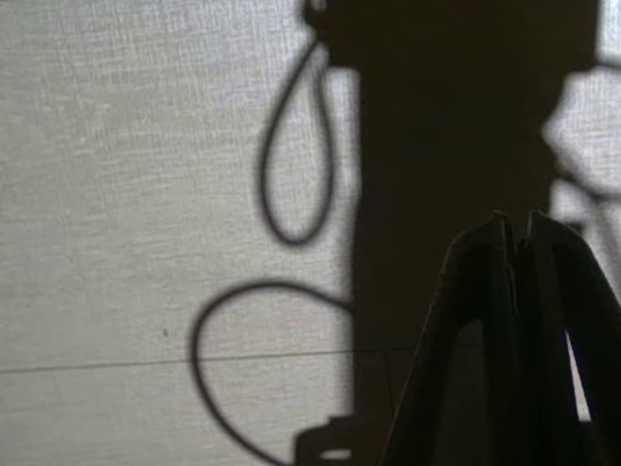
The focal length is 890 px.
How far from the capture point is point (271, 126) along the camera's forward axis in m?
0.447

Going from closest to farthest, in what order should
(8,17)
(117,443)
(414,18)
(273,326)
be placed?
1. (414,18)
2. (8,17)
3. (273,326)
4. (117,443)

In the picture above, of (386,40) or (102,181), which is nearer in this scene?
(386,40)

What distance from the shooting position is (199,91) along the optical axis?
0.447 m

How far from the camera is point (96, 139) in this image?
0.464 m

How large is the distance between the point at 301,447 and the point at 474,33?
0.250m

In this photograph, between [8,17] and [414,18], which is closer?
[414,18]

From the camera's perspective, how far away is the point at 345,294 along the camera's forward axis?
1.547 ft

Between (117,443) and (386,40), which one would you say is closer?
(386,40)

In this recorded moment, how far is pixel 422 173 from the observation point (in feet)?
1.453

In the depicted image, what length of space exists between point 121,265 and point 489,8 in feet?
0.758

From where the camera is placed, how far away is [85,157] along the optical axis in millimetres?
469

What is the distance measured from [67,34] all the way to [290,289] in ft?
0.539

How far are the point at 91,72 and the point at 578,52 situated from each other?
0.767ft

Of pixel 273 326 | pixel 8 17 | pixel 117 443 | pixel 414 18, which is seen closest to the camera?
pixel 414 18

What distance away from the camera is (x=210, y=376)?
19.77 inches

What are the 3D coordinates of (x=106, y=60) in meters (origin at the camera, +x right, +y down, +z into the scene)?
(-0.095, -0.082, 0.449)

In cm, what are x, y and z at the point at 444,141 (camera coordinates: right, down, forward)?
(6.7, -4.5, 43.6)

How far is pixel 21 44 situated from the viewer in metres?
0.454

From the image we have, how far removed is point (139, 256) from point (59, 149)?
66 millimetres

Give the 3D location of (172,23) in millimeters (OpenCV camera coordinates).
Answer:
(-63, -98, 438)

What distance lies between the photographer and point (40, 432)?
1.754 ft

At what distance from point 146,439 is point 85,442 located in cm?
3.7
